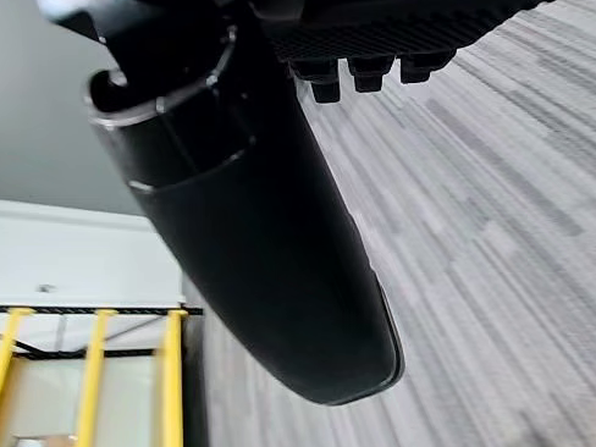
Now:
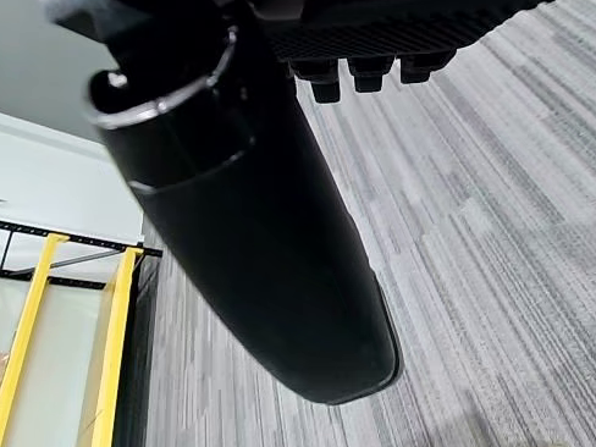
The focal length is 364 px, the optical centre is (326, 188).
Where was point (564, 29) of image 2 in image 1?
[546, 52]
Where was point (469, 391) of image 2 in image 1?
[525, 412]
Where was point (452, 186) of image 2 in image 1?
[471, 211]
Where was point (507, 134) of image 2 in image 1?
[513, 156]
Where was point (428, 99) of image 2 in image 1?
[431, 132]
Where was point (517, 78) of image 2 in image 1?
[511, 103]
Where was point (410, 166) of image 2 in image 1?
[428, 197]
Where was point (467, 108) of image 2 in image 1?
[470, 135]
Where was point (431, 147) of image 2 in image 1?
[444, 176]
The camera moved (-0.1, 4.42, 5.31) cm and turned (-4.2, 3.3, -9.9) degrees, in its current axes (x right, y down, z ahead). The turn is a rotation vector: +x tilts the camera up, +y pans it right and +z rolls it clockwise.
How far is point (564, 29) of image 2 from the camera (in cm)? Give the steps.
In image 1: (546, 52)
Lens distortion: small
With the camera's turn undone = (546, 52) rotated by (4.2, -3.3, 9.9) degrees = (546, 64)
Shift in y = 64 - 29 = 35 px
Pixels from centre = 64 - 188 = -124 px
Depth = (focal length · move down - pixels from centre · move ahead) / shift = (364 · 4.42 - (-124) · 5.31) / 35 = (1608.88 - (-658.44)) / 35 = 2267.32 / 35 = 64.8 cm
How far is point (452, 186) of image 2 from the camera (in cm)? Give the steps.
In image 1: (471, 211)
Lens distortion: small
With the camera's turn undone = (471, 211) rotated by (4.2, -3.3, 9.9) degrees = (443, 206)
Shift in y = 206 - 186 = 20 px
Pixels from centre = 206 - 188 = 18 px
Depth = (focal length · move down - pixels from centre · move ahead) / shift = (364 · 4.42 - 18 · 5.31) / 20 = (1608.88 - 95.58) / 20 = 1513.3 / 20 = 75.7 cm
